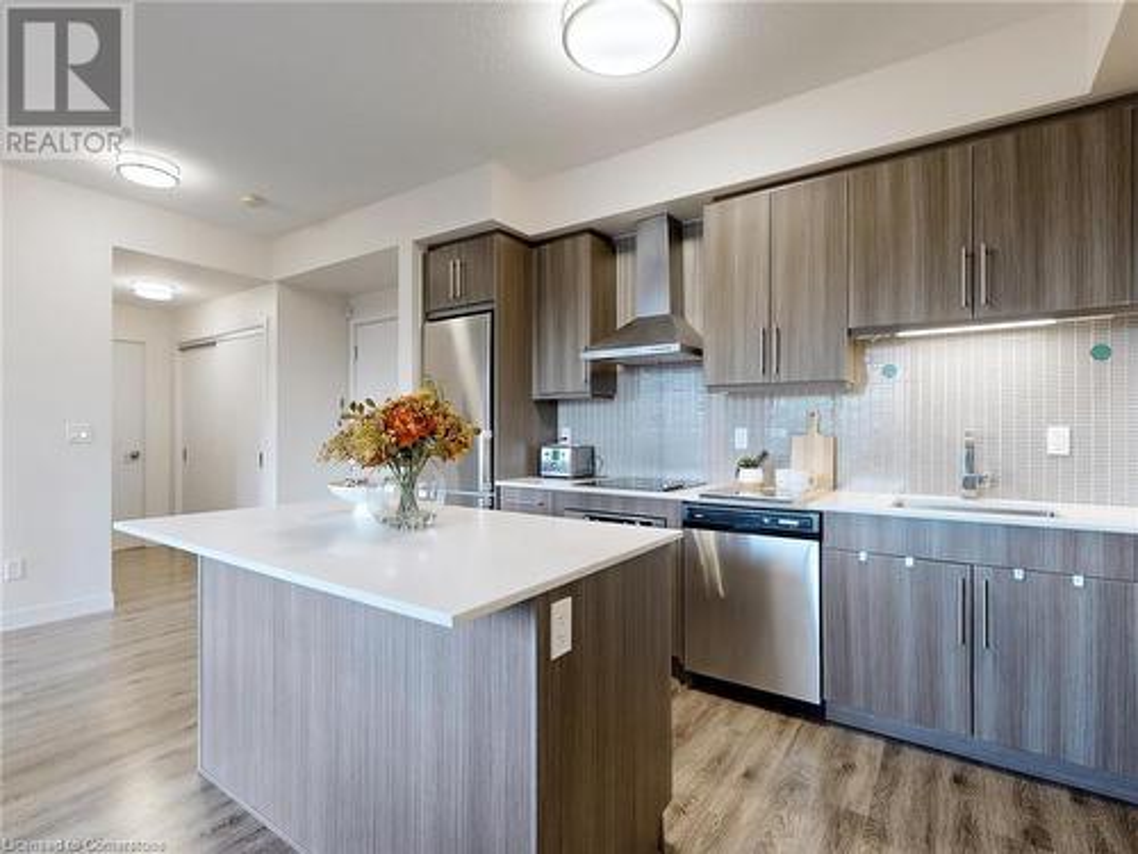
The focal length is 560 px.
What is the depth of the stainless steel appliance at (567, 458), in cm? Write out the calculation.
Endpoints: (538, 460), (596, 463)
Actual size ≈ 37.3 cm
Size in pixels = sqrt((596 - 538)^2 + (463 - 460)^2) = 58 px
Depth = focal length * actual size / size in pixels = 560 * 37.3 / 58 = 360.1 cm
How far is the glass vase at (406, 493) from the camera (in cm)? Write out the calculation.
Endpoints: (369, 494), (445, 494)
Actual size ≈ 24.8 cm
Size in pixels = 445 - 369 = 76 px
Depth = focal length * actual size / size in pixels = 560 * 24.8 / 76 = 182.7 cm
